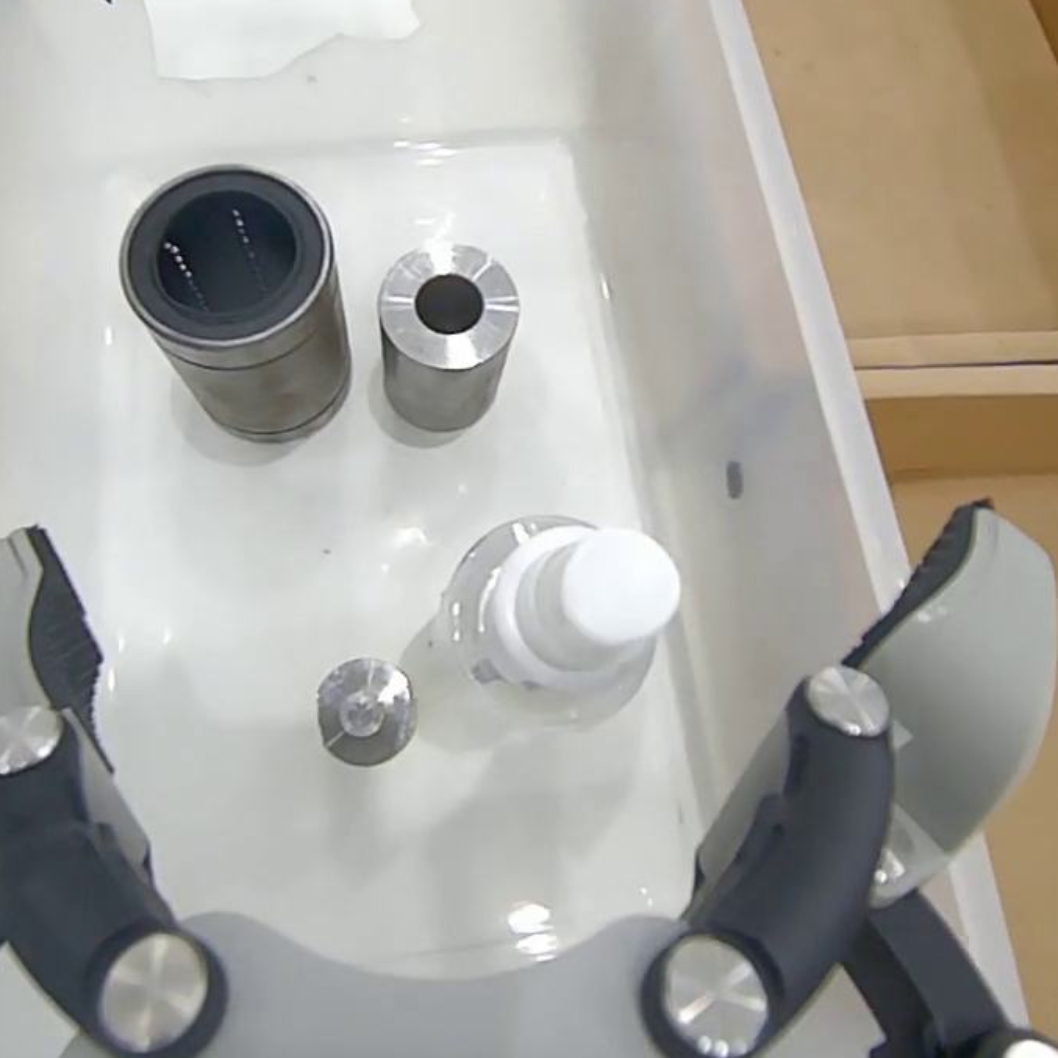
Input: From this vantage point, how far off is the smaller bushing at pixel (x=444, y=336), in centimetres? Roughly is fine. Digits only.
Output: 20
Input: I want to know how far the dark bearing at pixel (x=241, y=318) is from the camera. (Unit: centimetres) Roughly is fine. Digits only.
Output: 18
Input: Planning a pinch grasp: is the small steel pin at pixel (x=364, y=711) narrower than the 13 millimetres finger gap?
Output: no
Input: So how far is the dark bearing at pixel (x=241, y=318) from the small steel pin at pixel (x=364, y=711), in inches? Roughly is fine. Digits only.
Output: 4
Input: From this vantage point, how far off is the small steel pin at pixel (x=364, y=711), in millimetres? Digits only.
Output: 176
